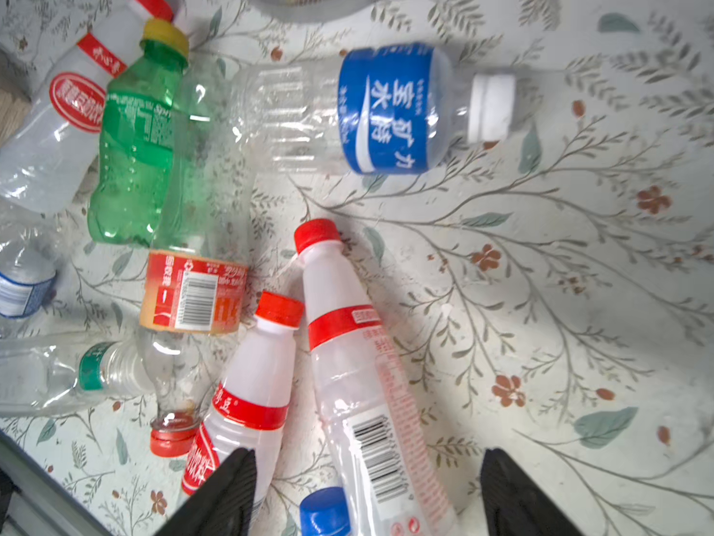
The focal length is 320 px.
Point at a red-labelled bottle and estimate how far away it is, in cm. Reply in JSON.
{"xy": [363, 375], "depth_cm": 16.9}
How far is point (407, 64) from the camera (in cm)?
15.9
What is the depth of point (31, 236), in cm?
28.8
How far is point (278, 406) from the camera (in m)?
0.206
